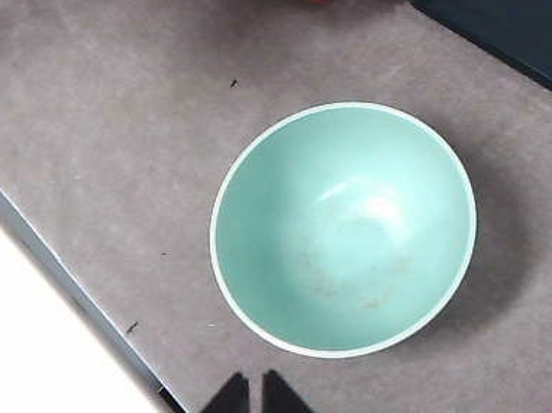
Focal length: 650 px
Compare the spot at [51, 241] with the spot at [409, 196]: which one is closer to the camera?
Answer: The spot at [409, 196].
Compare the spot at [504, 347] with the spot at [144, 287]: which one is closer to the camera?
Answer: The spot at [504, 347].
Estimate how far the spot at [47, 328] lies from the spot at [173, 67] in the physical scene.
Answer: 7.1 inches.
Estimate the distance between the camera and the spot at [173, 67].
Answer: 16.5 inches.
